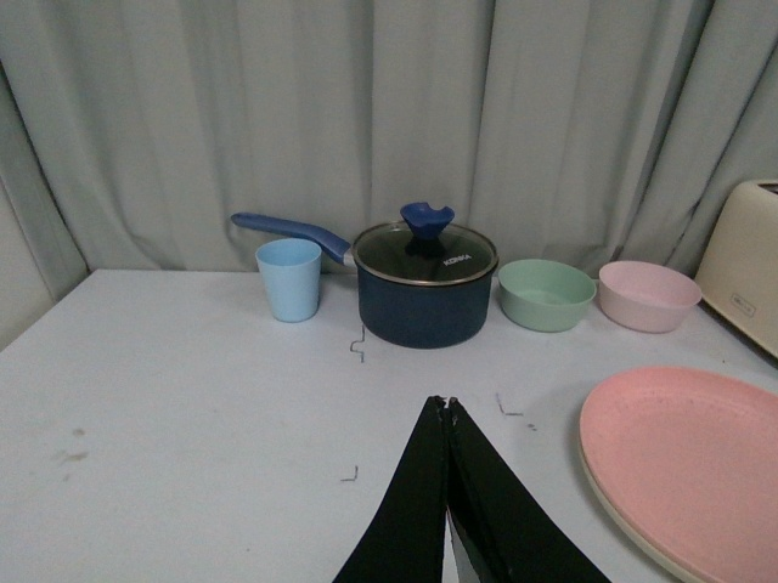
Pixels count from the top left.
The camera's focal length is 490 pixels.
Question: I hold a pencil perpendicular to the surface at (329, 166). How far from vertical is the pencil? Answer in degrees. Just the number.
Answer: 86

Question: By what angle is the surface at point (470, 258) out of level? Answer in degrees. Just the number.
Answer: 10

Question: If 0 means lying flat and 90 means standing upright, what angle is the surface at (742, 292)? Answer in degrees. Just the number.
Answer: 89

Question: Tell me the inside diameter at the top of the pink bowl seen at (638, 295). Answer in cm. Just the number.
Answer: 11

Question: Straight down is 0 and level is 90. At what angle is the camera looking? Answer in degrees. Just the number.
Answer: 60

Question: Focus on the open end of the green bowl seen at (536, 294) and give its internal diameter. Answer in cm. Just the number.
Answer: 11

